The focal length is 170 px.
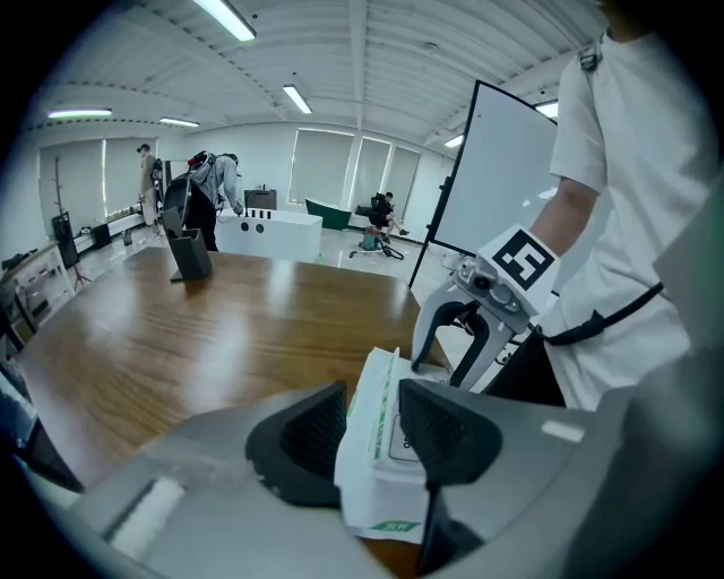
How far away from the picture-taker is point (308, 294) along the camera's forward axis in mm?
356

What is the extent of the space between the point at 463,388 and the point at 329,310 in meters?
0.26

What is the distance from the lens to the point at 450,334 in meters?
1.81

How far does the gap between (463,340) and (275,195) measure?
5130 millimetres

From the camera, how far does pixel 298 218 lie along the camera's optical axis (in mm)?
1938

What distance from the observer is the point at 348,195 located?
416.8cm

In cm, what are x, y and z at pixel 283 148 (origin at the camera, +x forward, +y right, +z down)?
(328.6, -211.1, -367.3)

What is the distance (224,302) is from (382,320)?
0.31 metres

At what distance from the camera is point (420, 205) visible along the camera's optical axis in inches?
167.18

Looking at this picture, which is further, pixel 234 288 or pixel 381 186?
pixel 381 186

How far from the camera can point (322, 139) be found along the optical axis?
131.65 inches

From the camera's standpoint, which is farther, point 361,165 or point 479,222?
point 361,165

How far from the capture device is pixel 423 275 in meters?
2.98

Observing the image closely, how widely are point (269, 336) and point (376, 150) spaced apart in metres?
4.98

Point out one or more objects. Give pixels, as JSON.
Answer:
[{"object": "pack", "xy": [373, 469]}]

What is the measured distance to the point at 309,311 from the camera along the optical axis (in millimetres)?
310

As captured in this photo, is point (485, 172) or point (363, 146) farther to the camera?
point (363, 146)

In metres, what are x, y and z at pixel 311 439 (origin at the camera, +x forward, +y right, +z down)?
(0.063, -0.026, 0.067)
